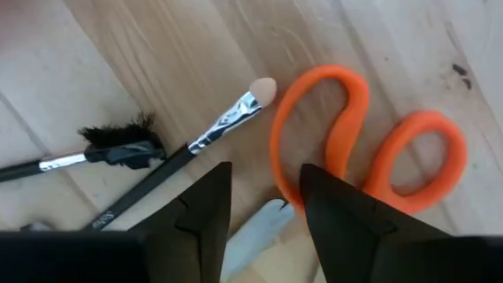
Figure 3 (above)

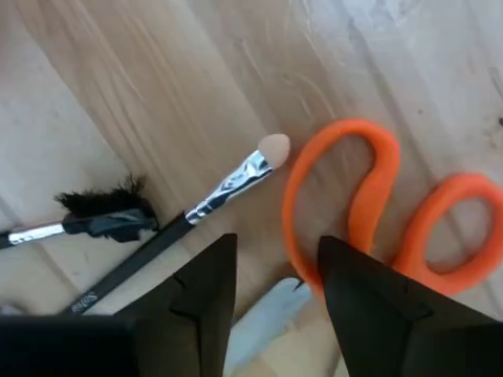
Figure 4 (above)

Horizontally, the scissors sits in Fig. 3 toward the right.
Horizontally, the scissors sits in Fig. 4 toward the right.
